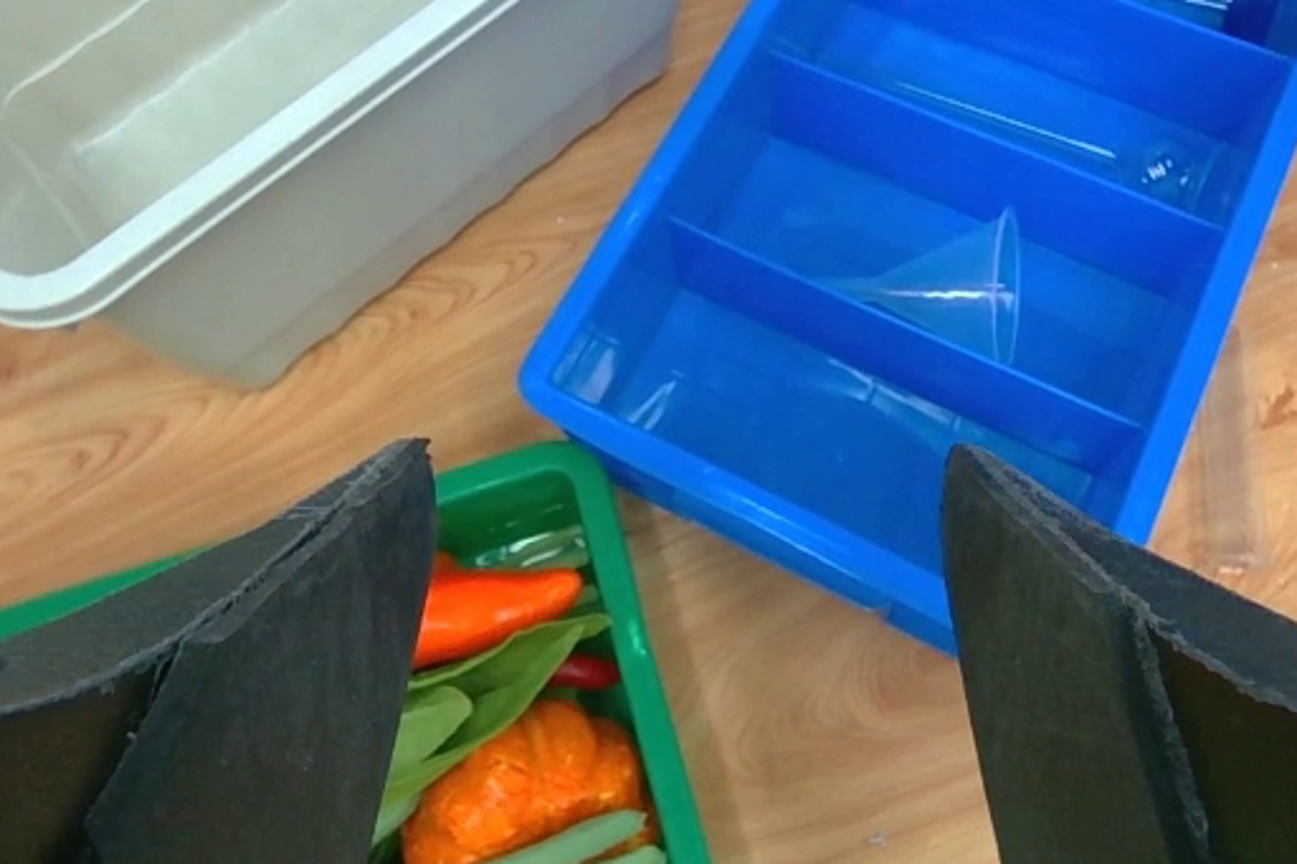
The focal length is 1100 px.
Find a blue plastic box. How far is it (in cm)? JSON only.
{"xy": [1037, 34], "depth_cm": 46.5}
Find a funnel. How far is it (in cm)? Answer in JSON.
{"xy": [948, 292], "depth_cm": 40.8}
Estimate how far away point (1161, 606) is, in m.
0.091
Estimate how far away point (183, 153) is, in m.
0.500
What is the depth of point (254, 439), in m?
0.448
